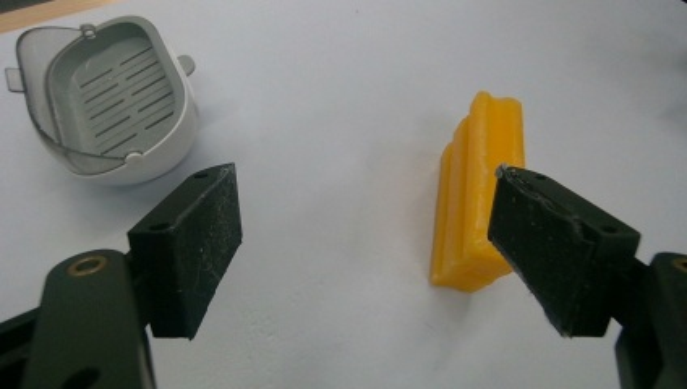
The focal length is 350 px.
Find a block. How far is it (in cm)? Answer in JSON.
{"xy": [473, 195], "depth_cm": 18.2}
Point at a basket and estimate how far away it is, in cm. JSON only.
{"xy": [109, 101], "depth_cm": 23.6}
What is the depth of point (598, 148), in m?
0.295
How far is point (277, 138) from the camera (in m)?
0.271
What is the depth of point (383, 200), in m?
0.252
